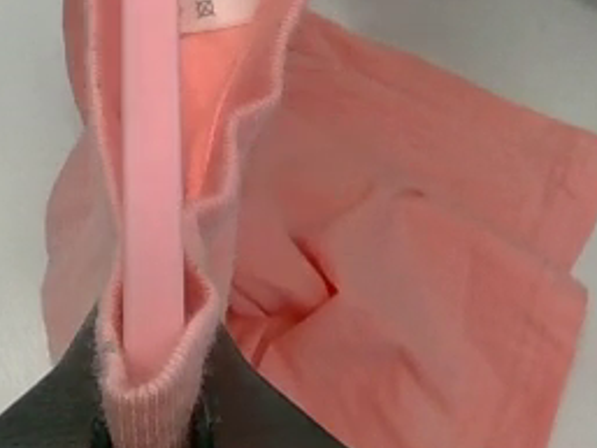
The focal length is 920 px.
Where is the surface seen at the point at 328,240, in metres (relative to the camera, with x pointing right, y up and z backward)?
(0.014, -0.008, -0.467)

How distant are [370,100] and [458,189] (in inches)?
2.62

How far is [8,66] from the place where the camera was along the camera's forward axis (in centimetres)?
53.0

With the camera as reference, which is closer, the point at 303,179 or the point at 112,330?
the point at 112,330

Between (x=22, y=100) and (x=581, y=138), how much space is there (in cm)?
31.0

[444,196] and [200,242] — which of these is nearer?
[200,242]

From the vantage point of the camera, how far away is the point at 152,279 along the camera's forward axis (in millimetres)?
99

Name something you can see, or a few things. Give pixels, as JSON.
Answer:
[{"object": "hanger", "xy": [149, 70]}]

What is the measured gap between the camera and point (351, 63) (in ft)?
1.677

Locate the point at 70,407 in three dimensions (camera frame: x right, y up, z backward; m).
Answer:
(-0.024, -0.019, -0.095)

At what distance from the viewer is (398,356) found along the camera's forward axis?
458 millimetres

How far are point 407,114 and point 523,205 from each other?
2.98 inches

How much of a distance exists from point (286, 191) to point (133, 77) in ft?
1.248

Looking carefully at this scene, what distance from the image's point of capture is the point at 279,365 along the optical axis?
452 mm

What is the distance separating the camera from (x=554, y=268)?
46.8cm

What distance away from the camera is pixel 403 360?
45.9 cm

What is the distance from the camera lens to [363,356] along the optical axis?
1.492 feet

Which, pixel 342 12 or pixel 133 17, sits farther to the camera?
pixel 342 12
